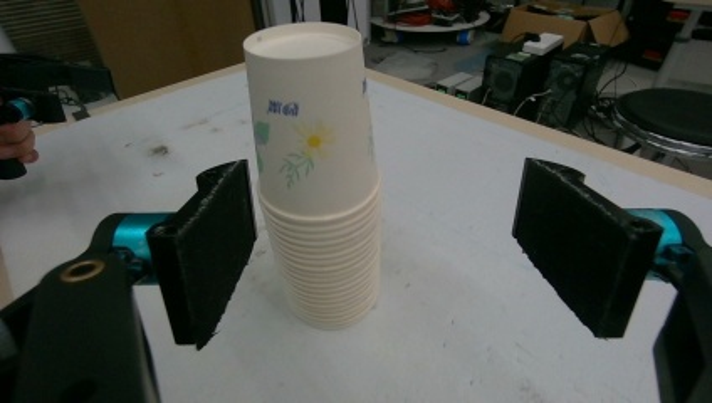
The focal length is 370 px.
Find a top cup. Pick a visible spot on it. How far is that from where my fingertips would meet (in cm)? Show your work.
Where the fingertips would meet: pixel (384, 222), depth ~ 11.2 cm
Top cup: pixel (318, 168), depth ~ 17.3 cm
Forward = object depth - fingertip depth = 17.3 - 11.2 = 6.1 cm
Right of the fingertips ~ -2.7 cm
Down from the fingertips ~ -2.2 cm
Total distance = sqrt(forward**2 + right**2 + down**2) = sqrt(6.1**2 + (-2.7)**2 + (-2.2)**2) = 7.0 cm
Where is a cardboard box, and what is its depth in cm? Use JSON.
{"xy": [586, 24], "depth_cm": 206.2}
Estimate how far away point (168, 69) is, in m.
1.811
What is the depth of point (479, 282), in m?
0.279
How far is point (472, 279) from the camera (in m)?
0.282
